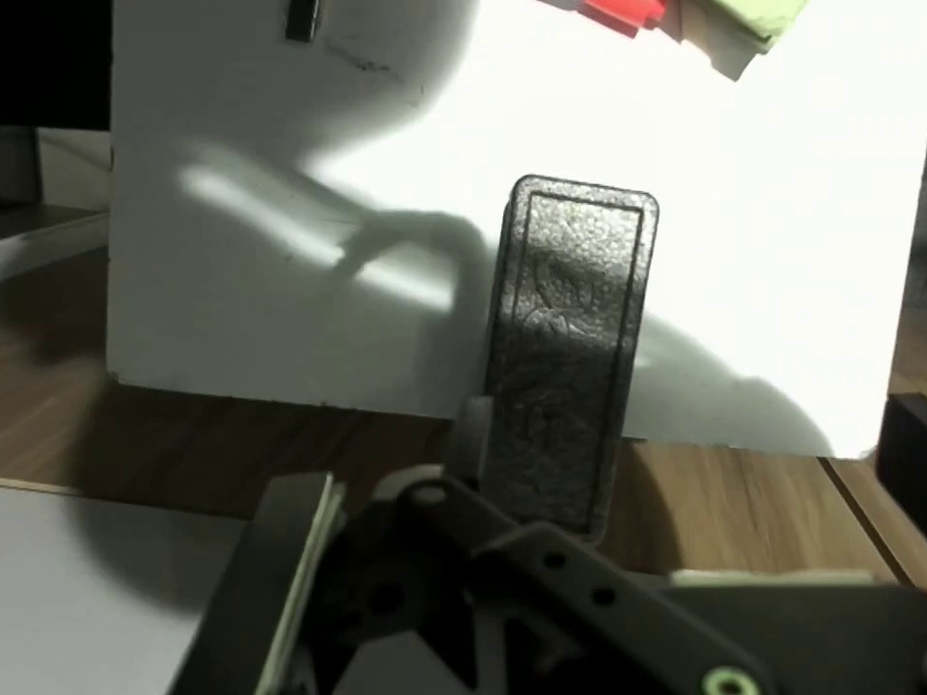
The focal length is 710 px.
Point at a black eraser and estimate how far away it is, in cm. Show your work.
Location: (574, 318)
Edges: (489, 345), (633, 369)
Span in the image = sqrt((633 - 489)**2 + (369 - 345)**2) = 146 px
Physical span ~ 5.0 cm
Depth = focal length * physical span / span in the image = 710 * 5.0 / 146 = 24.3 cm
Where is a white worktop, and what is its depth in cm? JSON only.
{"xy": [798, 240], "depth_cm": 25.6}
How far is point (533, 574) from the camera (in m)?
0.09
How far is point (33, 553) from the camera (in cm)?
41.6
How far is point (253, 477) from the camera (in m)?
0.51
